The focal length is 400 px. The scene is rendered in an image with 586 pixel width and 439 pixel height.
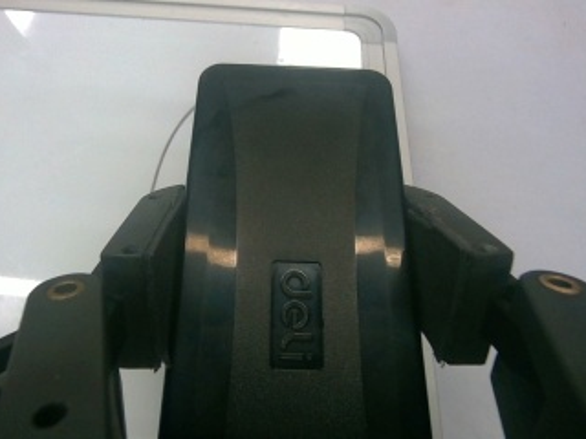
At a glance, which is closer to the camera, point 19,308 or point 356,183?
point 356,183

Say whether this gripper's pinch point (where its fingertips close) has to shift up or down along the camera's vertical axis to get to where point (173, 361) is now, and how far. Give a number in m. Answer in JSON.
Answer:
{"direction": "down", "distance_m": 0.021}

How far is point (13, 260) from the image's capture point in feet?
0.448

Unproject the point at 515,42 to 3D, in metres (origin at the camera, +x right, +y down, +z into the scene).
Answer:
(0.119, -0.095, 0.223)

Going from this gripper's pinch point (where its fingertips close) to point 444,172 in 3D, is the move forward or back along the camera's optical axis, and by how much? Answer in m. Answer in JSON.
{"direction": "forward", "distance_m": 0.066}

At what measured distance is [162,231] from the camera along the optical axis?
0.077 m

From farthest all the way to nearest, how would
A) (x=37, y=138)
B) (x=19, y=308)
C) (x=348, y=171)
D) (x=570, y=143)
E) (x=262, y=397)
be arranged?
(x=570, y=143)
(x=37, y=138)
(x=19, y=308)
(x=348, y=171)
(x=262, y=397)

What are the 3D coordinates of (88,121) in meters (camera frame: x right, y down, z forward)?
(-0.089, -0.043, 0.166)

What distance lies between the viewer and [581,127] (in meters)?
0.199

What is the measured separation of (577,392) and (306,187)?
0.190 ft

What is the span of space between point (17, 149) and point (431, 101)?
18.7cm

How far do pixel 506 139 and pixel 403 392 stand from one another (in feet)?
0.506

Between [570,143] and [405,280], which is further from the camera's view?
[570,143]

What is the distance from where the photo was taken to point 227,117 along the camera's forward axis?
0.097 m

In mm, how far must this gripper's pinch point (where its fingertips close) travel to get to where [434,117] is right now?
117

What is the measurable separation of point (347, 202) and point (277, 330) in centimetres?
3.2

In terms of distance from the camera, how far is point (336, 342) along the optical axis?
78mm

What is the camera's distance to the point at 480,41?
0.220m

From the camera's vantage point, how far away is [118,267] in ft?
0.222

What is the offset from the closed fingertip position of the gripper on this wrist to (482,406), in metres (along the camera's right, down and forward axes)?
(0.063, 0.056, 0.024)

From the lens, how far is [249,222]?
0.086 meters

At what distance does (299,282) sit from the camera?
8.2 cm

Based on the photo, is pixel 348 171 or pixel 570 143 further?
pixel 570 143

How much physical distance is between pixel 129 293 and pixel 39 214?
4.07 inches

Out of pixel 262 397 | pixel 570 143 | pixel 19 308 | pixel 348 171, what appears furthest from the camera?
pixel 570 143

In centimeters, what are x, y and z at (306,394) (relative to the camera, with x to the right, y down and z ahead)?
(0.2, 3.2, 7.4)

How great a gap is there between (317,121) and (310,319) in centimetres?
4.8
